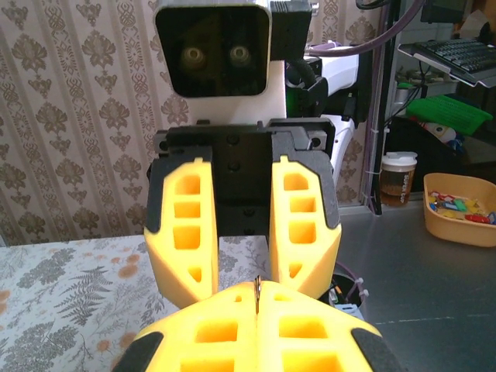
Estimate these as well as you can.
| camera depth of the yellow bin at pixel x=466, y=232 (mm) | 638 |
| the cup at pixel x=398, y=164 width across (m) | 0.082 |
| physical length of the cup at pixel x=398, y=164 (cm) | 14.2 |
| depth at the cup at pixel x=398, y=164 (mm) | 764 |
